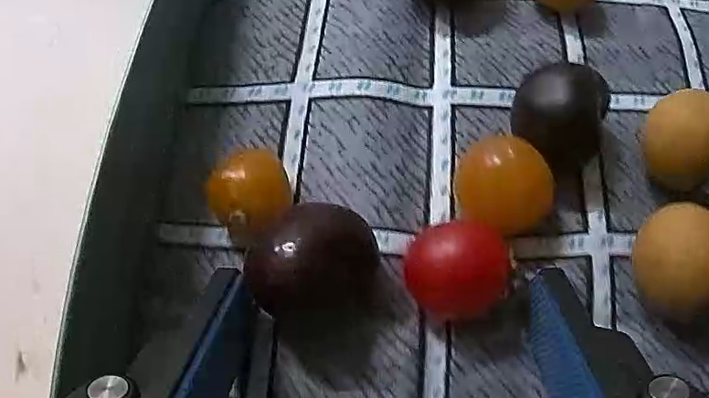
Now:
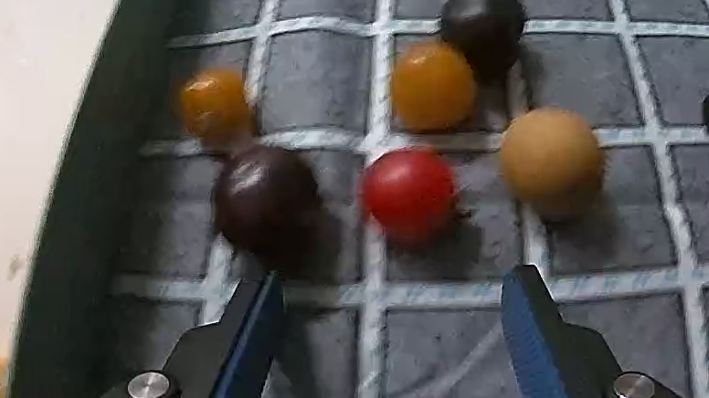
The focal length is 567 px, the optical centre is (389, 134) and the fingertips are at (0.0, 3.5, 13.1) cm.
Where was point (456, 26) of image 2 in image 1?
[534, 113]
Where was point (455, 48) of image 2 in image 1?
[533, 142]
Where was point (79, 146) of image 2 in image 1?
[99, 226]
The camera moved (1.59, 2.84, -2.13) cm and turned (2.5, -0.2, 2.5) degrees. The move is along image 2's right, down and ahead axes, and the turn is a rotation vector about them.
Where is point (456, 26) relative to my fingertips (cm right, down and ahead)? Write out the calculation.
In image 1: (534, 113)
Lens distortion: small
Without the rotation = (534, 113) rotated by (-2.5, 0.2, -2.5) degrees = (535, 131)
Disparity in y = 131 − 26 = 105 px
Pixels from centre = 131 − 134 = -3 px
Depth = (focal length × move down − pixels from centre × move ahead) / disparity = (567 × 2.84 − (-3) × (-2.13)) / 105 = (1610.28 − 6.39) / 105 = 1603.89 / 105 = 15.3 cm
Right of the camera = (x − centre x) × depth / focal length = (456 − 389) × 15.3 / 567 = 1.8 cm
Down from the camera = (y − centre y) × depth / focal length = (26 − 134) × 15.3 / 567 = -2.9 cm
Offset = (right, down, depth) − fingertips = (1.8, -2.9, 15.3) − (0.0, 3.5, 13.1) = (1.8, -6.4, 2.2) cm
Between the fingers? no
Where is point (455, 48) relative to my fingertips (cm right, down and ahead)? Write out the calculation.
In image 1: (533, 142)
Lens distortion: small
Without the rotation = (533, 142) rotated by (-2.5, 0.2, -2.5) degrees = (536, 160)
Disparity in y = 160 − 48 = 112 px
Pixels from centre = 160 − 134 = 26 px
Depth = (focal length × move down − pixels from centre × move ahead) / disparity = (567 × 2.84 − 26 × (-2.13)) / 112 = (1610.28 − (-55.38)) / 112 = 1665.66 / 112 = 14.9 cm
Right of the camera = (x − centre x) × depth / focal length = (455 − 389) × 14.9 / 567 = 1.7 cm
Down from the camera = (y − centre y) × depth / focal length = (48 − 134) × 14.9 / 567 = -2.3 cm
Offset = (right, down, depth) − fingertips = (1.7, -2.3, 14.9) − (0.0, 3.5, 13.1) = (1.7, -5.8, 1.8) cm
Between the fingers? no
